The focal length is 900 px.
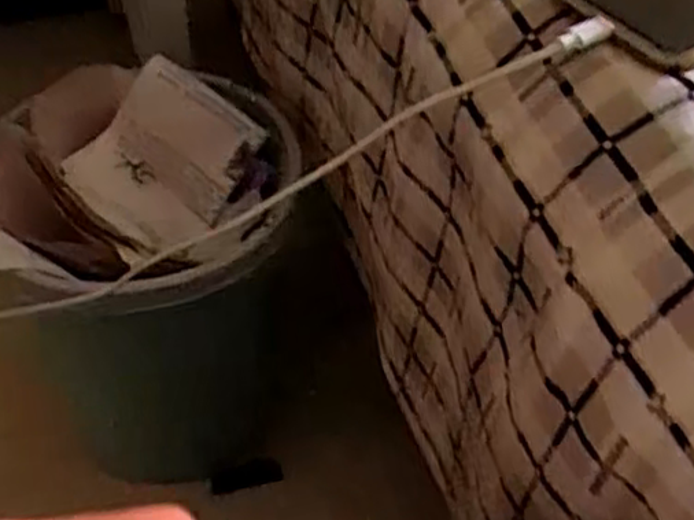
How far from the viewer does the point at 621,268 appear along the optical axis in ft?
1.043

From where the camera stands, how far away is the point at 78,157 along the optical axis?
2.143 ft

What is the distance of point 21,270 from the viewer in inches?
22.62

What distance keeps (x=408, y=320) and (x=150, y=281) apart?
0.540 ft

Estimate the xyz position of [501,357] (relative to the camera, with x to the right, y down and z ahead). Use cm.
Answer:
(7.0, 4.4, 41.2)

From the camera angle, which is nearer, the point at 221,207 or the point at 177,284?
the point at 177,284

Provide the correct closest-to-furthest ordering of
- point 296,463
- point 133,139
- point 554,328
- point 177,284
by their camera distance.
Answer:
point 554,328 → point 177,284 → point 133,139 → point 296,463

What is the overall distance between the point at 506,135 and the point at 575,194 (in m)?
0.047

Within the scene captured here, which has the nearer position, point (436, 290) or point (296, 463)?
point (436, 290)

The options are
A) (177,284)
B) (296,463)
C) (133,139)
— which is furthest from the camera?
(296,463)

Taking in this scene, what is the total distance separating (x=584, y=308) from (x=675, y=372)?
44 mm

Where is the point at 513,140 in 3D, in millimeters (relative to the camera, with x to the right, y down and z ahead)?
(69, -49, 367)

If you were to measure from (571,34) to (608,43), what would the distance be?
1.5cm

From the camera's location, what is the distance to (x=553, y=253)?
348 mm

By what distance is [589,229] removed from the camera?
13.04 inches

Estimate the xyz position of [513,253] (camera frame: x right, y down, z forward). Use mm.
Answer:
(70, -3, 379)

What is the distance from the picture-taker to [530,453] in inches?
14.59

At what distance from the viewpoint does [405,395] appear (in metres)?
0.568

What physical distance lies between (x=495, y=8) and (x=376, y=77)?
9.7 cm

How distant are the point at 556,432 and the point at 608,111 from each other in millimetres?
126

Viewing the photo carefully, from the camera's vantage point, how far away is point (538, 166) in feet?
1.162

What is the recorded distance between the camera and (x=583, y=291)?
1.079 feet

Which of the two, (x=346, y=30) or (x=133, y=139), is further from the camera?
(x=133, y=139)
